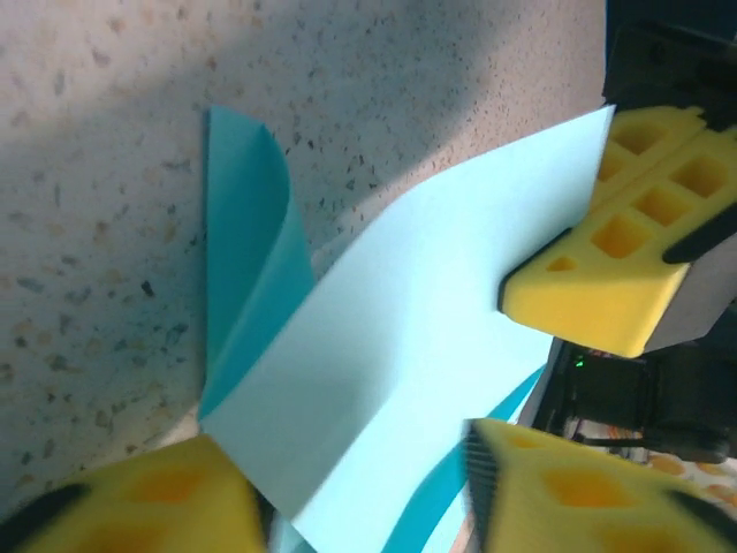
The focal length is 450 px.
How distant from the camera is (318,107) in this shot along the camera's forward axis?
4.98 inches

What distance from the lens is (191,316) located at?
9.9 centimetres

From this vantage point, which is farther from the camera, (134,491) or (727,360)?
(727,360)

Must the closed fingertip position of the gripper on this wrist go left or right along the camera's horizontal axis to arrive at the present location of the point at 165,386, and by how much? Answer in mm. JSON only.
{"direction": "left", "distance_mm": 45}

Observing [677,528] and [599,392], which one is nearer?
[677,528]

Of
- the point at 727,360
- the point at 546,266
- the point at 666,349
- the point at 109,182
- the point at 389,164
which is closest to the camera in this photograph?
the point at 109,182

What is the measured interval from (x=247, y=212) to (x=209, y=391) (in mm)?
43

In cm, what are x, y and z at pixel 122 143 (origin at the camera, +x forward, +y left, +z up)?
(8.4, 4.6, 2.5)

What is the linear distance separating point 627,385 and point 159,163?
41.5 cm

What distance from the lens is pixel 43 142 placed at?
7.3 cm

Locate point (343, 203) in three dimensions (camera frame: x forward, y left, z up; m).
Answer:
(0.140, 0.008, 0.023)

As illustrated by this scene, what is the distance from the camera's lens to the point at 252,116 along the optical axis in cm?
10.8

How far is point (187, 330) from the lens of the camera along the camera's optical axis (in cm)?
9.9

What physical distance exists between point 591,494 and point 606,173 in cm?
8.6

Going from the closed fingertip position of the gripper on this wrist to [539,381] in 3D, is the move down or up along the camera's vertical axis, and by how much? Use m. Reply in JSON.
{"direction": "down", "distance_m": 0.057}

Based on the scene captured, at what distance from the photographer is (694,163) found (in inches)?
4.26

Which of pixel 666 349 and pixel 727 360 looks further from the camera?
pixel 666 349

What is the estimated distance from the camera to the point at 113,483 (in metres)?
0.07

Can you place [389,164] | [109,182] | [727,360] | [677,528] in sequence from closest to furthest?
[677,528]
[109,182]
[389,164]
[727,360]

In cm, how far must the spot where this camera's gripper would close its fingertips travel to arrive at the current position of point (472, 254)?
4.6

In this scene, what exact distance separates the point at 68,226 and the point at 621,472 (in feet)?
0.33

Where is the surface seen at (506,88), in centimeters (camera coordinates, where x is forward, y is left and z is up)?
(24.8, -7.7, 10.4)

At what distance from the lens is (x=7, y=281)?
71 millimetres

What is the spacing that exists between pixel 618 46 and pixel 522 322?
0.324 ft

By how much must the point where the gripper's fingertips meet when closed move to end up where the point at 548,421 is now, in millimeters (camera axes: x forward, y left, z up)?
(289, -153, -90)

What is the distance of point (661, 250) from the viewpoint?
0.10 meters
